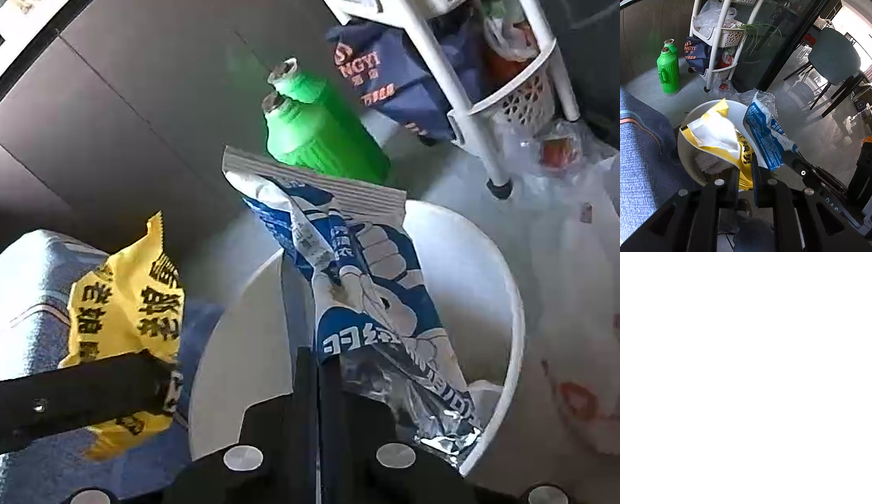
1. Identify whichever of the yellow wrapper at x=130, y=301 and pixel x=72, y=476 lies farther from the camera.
pixel x=72, y=476
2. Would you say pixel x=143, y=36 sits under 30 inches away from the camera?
No
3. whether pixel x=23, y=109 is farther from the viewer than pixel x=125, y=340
Yes
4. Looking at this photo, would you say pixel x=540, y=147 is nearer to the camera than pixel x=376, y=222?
No
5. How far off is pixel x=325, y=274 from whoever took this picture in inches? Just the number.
5.4
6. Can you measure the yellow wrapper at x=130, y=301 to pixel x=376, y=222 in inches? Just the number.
3.6
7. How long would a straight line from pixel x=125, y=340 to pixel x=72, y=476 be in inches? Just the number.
4.4
